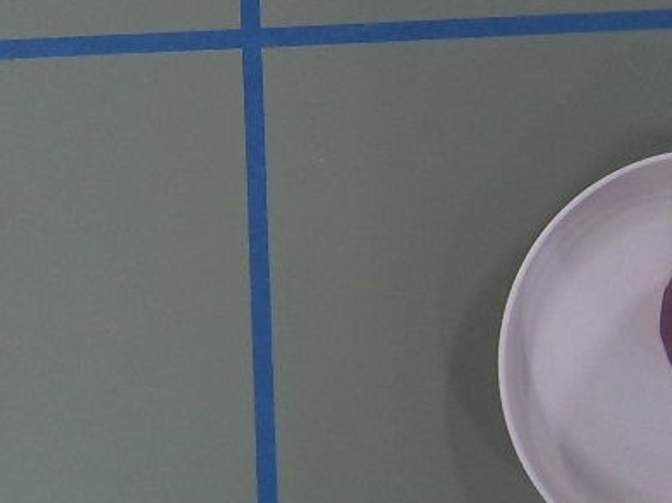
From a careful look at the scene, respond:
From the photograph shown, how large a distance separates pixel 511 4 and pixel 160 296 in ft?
0.765

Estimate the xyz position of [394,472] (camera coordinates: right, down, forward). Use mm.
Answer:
(29, 110, 409)

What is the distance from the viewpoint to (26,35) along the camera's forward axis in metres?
0.398

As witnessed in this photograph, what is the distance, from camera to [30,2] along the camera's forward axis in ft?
1.305

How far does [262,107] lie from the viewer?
1.323 feet

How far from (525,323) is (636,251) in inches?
2.64

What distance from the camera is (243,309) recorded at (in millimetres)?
405

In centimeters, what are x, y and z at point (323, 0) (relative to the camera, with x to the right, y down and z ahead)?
(-0.6, -12.9, 40.3)

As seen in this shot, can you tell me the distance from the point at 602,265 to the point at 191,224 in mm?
206

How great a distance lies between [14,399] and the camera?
40.1 cm

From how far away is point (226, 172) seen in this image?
403 mm

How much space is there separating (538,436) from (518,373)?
32 millimetres

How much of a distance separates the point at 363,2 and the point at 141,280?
18.2 centimetres

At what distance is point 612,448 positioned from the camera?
1.334ft

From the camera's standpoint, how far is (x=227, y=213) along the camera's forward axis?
1.324ft

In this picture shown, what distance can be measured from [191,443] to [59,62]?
0.675 ft

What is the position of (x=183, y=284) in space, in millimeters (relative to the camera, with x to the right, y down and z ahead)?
(-78, 17, 403)

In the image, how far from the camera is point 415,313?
0.408 meters
